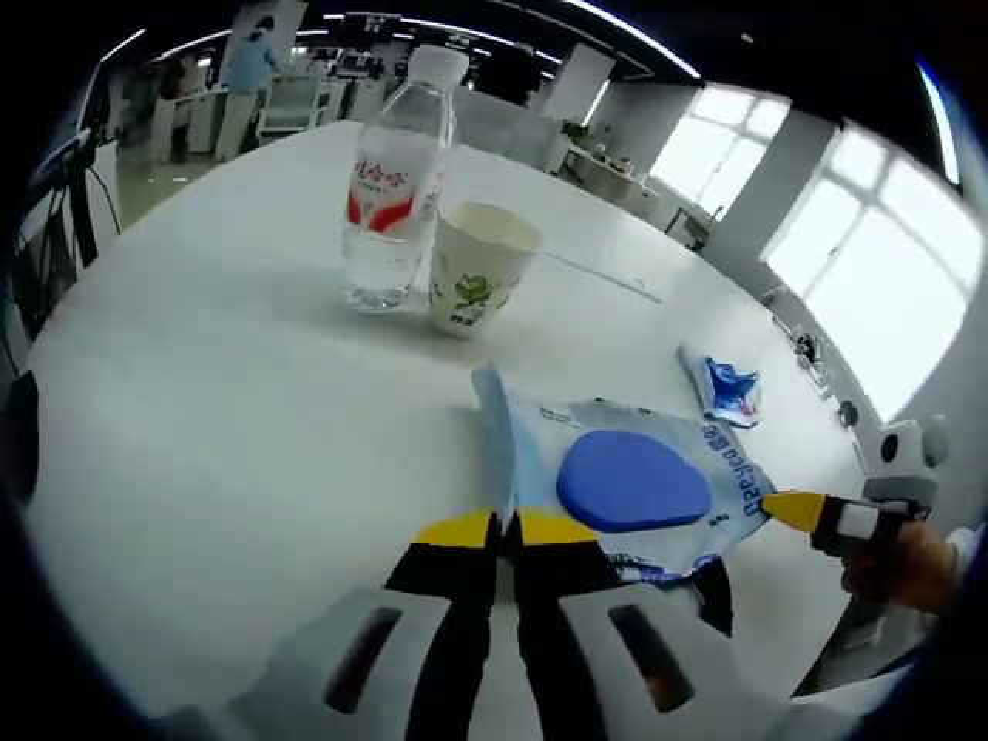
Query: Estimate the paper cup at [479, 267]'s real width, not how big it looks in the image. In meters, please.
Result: 0.056 m
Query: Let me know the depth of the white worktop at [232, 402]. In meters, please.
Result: 0.132 m
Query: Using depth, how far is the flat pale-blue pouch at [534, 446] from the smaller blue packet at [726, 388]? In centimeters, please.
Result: 29.5 cm
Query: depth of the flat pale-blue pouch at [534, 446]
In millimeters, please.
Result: 170 mm
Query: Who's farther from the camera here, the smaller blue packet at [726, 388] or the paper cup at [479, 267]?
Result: the smaller blue packet
